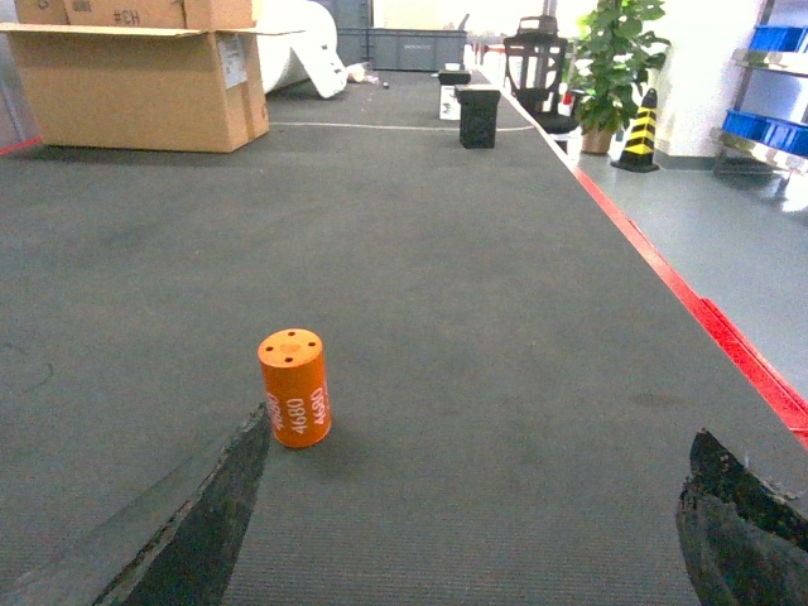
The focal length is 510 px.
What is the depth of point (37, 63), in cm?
107.4
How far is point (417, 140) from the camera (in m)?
1.300
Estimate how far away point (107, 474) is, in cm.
35.9
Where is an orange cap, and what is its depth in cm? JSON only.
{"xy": [293, 388], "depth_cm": 35.1}
